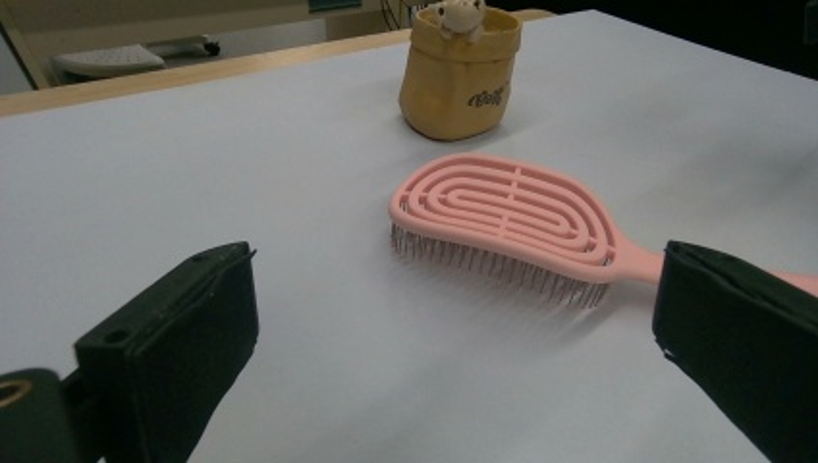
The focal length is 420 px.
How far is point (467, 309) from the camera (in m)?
0.20
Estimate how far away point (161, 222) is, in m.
0.23
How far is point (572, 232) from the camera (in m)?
0.20
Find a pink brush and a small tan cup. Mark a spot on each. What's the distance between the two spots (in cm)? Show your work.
Pink brush: pixel (492, 217), depth: about 19.9 cm
Small tan cup: pixel (456, 91), depth: about 28.9 cm
Gap in the image plane: about 9.0 cm
Depth gap = 28.9 - 19.9 = 9.0 cm
Distance = sqrt(gap in the image plane^2 + depth gap^2) = sqrt(9.0^2 + 9.0^2) = 12.7 cm
